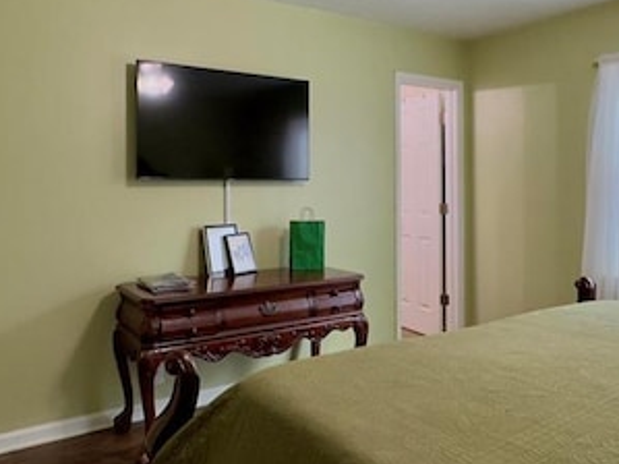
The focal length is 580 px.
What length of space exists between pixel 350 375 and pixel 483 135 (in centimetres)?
336

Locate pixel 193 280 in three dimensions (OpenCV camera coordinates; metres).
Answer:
(-0.63, 0.27, 3.12)

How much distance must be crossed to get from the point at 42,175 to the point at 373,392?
213 cm

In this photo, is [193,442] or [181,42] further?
[181,42]

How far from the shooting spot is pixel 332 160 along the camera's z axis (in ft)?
12.8

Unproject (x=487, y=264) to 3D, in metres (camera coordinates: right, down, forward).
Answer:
(1.34, 0.25, 4.53)

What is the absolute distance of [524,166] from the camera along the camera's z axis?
4.26m

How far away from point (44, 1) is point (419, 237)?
11.1 feet

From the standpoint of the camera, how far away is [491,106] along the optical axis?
4474 mm

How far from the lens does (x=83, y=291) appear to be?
2964 mm

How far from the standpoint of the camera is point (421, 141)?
199 inches

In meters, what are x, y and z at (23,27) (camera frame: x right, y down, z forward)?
(-1.38, -0.98, 2.77)

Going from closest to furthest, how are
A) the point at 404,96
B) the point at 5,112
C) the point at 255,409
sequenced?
the point at 255,409 → the point at 5,112 → the point at 404,96

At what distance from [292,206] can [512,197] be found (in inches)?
66.8

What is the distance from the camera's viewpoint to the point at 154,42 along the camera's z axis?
3.15 meters

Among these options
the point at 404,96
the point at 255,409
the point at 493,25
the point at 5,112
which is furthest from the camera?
the point at 404,96

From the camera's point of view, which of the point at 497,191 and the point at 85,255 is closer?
the point at 85,255

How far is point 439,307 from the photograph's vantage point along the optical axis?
4835mm

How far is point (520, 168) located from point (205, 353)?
270cm

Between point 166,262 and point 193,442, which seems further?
point 166,262

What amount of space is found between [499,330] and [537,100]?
8.45ft

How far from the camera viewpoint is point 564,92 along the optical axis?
4010 mm

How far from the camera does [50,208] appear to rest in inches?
112
